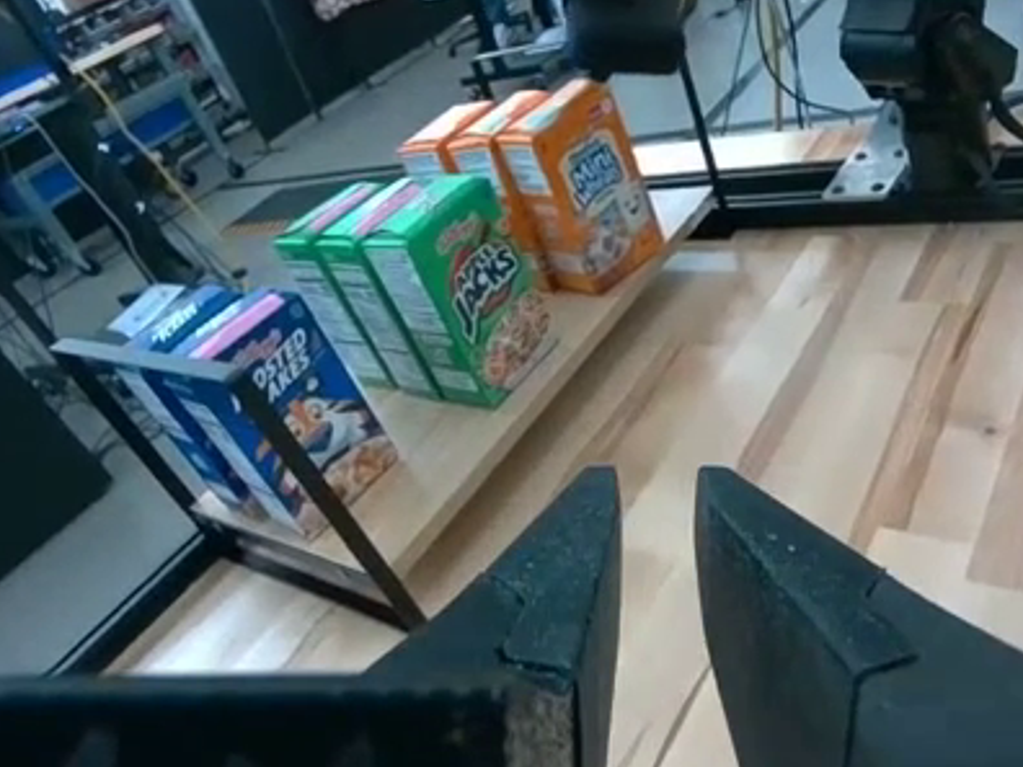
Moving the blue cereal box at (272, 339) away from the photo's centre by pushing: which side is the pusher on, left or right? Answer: right
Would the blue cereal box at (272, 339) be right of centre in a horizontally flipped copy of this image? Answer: yes
